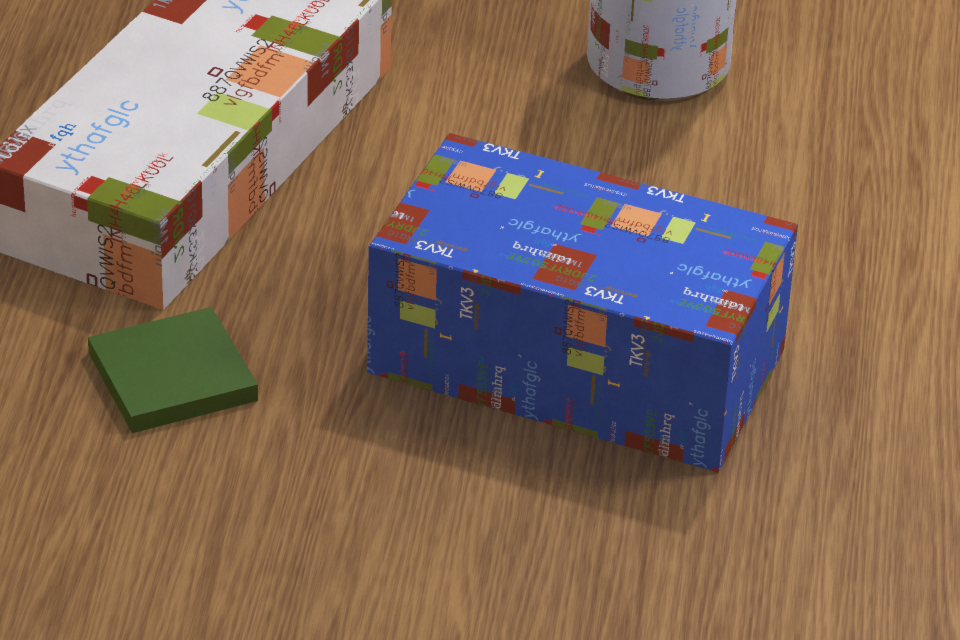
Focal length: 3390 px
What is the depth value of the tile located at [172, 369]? 4.6 feet
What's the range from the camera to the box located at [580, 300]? 4.5 feet
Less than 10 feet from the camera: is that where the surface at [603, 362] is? Yes
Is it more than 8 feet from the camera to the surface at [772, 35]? No
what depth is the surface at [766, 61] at 5.3 feet
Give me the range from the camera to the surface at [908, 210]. 5.0 feet
